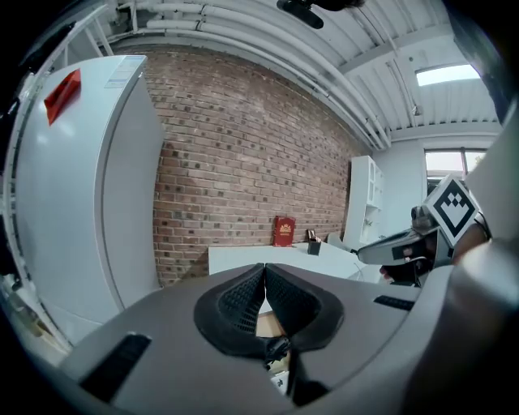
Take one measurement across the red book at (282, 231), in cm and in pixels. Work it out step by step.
Physical size ≈ 18.2 cm
Edges: (274, 231), (294, 232)
Size in the image = √((294 - 274)² + (232 - 231)²) = 20 px
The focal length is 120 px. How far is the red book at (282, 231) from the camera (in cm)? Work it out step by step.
Depth = focal length × physical size / size in the image = 120 × 18.2 / 20 = 109.2 cm
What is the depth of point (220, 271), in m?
0.596
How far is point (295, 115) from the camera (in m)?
1.036
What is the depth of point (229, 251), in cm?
84.5
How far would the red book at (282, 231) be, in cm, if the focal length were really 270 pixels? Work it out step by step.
Depth = focal length × physical size / size in the image = 270 × 18.2 / 20 = 245.7 cm
